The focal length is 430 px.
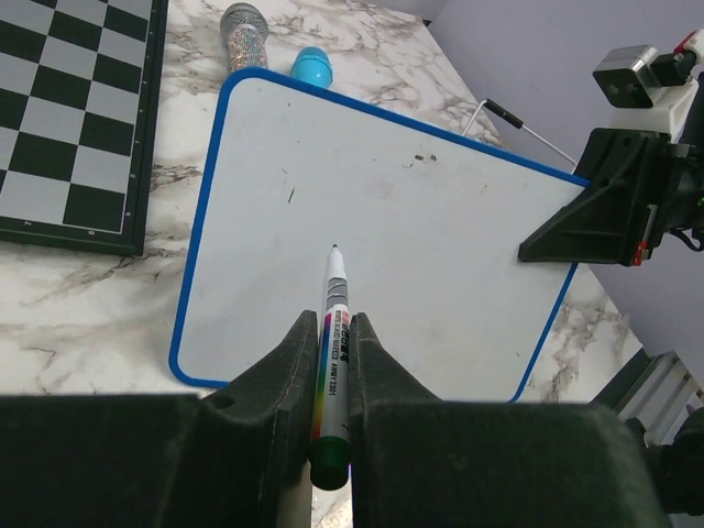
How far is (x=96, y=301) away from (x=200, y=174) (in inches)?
5.87

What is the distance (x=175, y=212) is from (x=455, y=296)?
0.238m

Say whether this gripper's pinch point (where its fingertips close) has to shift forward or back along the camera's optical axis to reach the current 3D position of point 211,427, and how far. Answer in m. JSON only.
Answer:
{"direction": "back", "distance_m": 0.107}

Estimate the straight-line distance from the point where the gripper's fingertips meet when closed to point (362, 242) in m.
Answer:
0.144

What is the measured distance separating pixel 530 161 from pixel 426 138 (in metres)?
0.084

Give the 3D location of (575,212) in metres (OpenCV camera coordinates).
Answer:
(0.164, -0.042, 0.317)

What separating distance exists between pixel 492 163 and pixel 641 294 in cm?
54.2

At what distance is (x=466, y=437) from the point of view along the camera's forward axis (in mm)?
34

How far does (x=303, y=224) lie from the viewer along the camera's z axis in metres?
0.271

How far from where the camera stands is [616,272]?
27.36 inches

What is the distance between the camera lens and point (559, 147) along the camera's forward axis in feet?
2.404

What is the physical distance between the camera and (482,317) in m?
0.342

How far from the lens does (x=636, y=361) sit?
63.5 centimetres

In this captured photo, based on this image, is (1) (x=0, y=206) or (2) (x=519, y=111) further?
(2) (x=519, y=111)

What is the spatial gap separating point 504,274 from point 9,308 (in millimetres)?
339

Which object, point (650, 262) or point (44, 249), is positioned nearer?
point (44, 249)

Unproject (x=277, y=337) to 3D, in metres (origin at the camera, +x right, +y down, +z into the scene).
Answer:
(-0.054, 0.048, 0.302)

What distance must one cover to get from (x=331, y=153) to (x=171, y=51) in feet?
0.971

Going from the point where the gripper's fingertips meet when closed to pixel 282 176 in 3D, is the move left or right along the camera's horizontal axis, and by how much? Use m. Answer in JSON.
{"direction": "left", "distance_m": 0.037}

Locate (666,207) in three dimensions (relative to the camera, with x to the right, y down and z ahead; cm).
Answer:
(22.8, -4.5, 31.2)

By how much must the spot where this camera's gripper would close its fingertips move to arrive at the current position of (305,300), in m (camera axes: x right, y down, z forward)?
(-0.027, 0.003, 0.145)

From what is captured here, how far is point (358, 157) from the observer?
0.267 m

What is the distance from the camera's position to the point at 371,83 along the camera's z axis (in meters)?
0.613

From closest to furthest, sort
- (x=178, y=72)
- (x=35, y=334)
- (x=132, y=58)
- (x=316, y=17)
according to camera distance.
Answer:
(x=35, y=334) → (x=132, y=58) → (x=178, y=72) → (x=316, y=17)

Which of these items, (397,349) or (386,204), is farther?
(397,349)

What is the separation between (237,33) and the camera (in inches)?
17.83

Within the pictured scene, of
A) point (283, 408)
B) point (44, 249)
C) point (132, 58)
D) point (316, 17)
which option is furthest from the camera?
point (316, 17)
